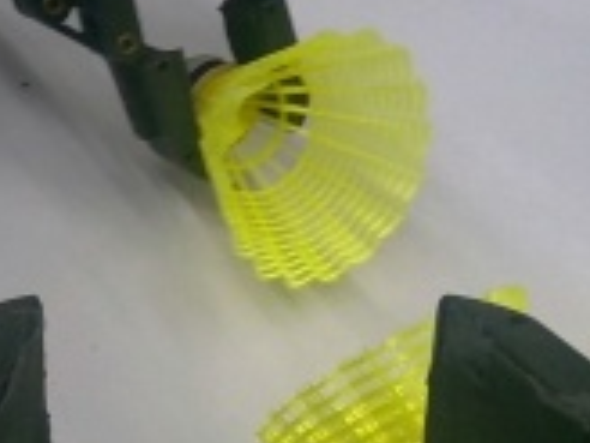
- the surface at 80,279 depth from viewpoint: 9 inches
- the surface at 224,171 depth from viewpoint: 9 inches
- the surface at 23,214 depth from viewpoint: 9 inches
